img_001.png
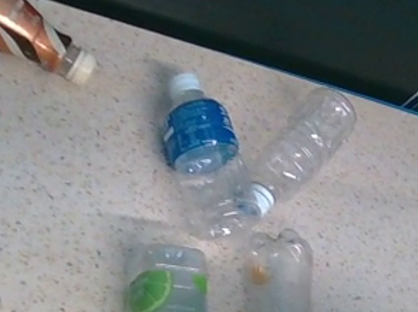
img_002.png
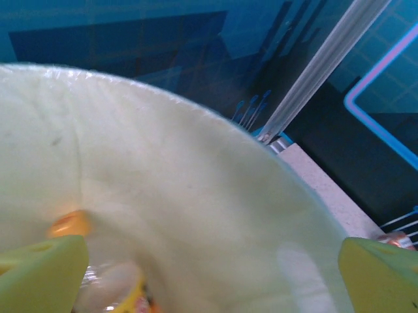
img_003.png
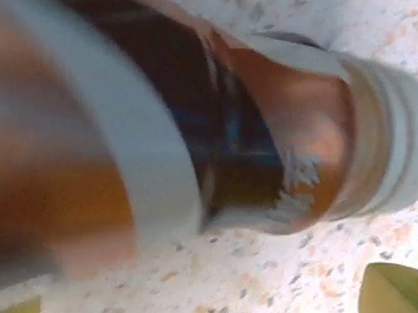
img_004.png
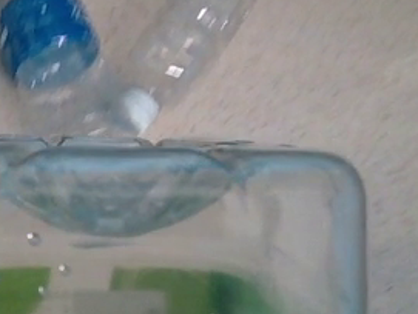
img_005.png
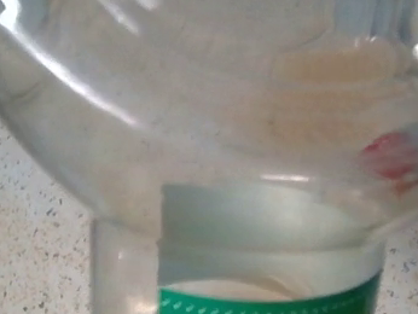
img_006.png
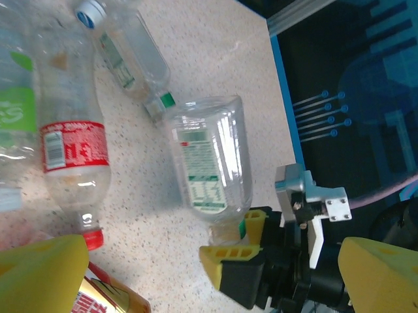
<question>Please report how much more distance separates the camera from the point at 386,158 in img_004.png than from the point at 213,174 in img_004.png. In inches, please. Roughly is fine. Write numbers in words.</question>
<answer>Twenty inches</answer>
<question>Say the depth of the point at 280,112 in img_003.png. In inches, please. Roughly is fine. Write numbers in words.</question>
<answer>Three inches</answer>
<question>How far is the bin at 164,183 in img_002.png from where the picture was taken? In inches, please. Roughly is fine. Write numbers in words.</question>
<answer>Seven inches</answer>
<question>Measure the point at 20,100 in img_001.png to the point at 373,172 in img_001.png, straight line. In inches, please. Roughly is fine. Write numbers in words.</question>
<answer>Sixteen inches</answer>
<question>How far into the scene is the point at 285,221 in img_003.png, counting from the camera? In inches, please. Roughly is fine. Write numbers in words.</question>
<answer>Three inches</answer>
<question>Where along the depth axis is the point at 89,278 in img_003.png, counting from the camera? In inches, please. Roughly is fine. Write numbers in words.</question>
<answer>Four inches</answer>
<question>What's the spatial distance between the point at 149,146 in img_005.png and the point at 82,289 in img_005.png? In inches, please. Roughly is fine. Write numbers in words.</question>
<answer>Four inches</answer>
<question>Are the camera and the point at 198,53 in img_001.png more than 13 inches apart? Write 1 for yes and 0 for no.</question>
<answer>1</answer>
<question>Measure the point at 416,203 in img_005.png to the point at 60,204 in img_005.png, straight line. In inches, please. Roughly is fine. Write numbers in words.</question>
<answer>Eight inches</answer>
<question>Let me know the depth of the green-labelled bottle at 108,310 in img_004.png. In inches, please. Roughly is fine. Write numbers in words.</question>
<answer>Two inches</answer>
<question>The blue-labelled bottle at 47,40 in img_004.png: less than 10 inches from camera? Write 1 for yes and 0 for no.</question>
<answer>0</answer>
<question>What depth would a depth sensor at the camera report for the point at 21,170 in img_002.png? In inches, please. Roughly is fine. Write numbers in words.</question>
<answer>Six inches</answer>
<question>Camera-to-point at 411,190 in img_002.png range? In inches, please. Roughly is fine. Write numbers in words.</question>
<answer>Nineteen inches</answer>
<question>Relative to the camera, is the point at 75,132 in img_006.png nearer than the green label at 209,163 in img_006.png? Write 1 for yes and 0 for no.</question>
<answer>0</answer>
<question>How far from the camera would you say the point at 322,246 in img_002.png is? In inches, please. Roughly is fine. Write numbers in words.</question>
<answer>Five inches</answer>
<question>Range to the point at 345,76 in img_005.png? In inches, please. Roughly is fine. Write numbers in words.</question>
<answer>Ten inches</answer>
